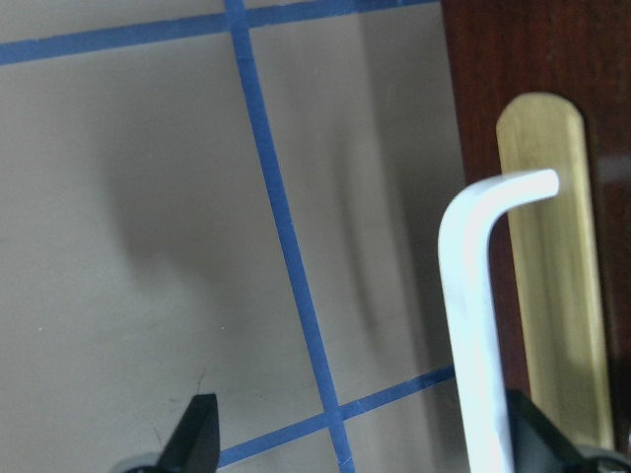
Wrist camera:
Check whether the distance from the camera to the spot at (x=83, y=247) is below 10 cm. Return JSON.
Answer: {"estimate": false}
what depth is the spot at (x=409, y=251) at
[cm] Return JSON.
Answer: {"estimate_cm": 29.0}
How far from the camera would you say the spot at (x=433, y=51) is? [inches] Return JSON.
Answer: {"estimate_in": 11.1}
